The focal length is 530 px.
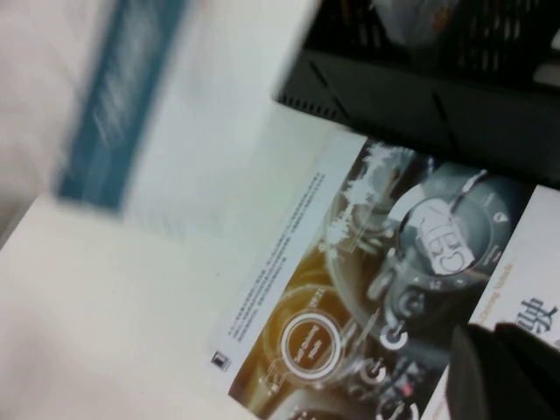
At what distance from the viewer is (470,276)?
28.9 centimetres

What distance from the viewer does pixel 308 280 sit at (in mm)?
336

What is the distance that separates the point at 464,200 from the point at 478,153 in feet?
0.093

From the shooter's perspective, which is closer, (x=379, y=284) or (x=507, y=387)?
(x=507, y=387)

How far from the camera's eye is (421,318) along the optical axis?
29.3cm

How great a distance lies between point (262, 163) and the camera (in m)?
0.390

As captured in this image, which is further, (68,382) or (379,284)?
(68,382)

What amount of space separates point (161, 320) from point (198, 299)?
0.109 feet

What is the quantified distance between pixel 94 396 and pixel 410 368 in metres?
0.234

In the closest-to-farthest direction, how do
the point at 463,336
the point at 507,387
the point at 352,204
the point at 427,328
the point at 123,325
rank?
the point at 507,387
the point at 463,336
the point at 427,328
the point at 352,204
the point at 123,325

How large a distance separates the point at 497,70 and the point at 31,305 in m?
0.403

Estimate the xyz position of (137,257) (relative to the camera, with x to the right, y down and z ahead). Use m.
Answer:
(-0.110, 0.028, 0.417)

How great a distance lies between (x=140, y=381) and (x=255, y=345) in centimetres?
9.4

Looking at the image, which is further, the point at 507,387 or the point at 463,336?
the point at 463,336

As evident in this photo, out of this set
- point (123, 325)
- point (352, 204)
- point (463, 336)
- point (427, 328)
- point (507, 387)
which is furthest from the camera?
point (123, 325)

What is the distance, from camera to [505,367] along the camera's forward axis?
0.304ft

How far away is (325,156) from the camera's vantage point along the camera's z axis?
365mm

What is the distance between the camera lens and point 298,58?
0.306 meters

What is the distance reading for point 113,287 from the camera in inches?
16.48

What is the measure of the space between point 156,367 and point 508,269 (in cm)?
23.7

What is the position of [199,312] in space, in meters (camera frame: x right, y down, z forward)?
(-0.055, 0.064, 0.369)

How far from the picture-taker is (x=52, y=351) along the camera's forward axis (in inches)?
16.81

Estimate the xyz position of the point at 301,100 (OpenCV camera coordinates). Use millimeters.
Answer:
(16, -85, 374)
